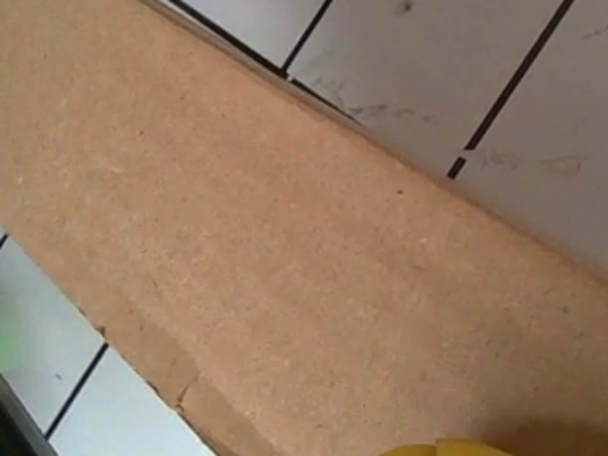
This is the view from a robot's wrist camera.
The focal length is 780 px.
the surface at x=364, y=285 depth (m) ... 0.113
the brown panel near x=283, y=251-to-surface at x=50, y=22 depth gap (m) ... 0.046
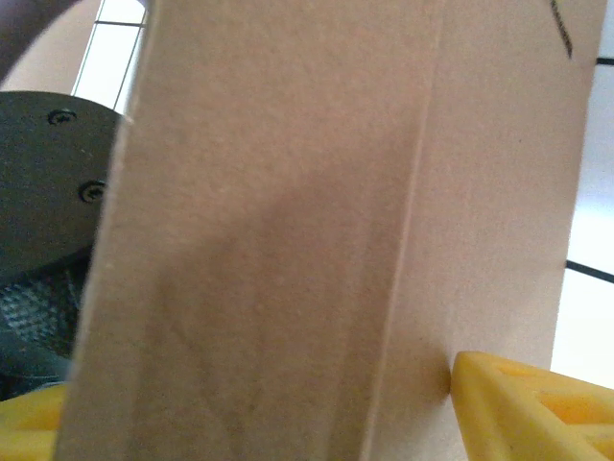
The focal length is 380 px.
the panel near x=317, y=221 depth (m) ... 0.063
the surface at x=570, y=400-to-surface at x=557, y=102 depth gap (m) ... 0.078
